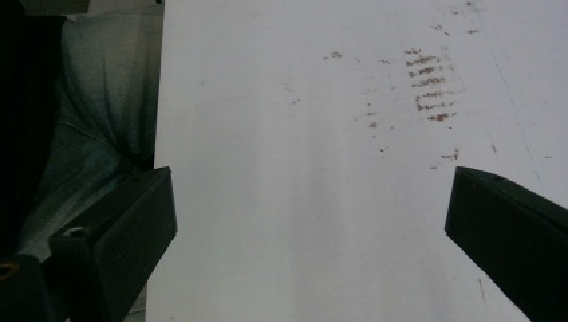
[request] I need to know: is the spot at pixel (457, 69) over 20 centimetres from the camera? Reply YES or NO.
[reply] YES
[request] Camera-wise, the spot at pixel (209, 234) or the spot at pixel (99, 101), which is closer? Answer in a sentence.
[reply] In the depth comparison of the spot at pixel (209, 234) and the spot at pixel (99, 101), the closer one is the spot at pixel (209, 234).
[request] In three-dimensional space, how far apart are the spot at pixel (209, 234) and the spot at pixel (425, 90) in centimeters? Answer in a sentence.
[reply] The vector from the spot at pixel (209, 234) to the spot at pixel (425, 90) has a length of 21.3 centimetres.
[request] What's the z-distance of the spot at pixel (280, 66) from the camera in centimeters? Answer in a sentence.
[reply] The spot at pixel (280, 66) lies at roughly 26.3 centimetres from the camera.
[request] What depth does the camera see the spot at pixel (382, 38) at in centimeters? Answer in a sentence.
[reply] The spot at pixel (382, 38) sits 26.5 centimetres from the camera.
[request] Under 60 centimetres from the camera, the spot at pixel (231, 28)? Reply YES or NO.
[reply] YES
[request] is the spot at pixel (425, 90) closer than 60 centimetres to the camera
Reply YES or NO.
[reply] YES
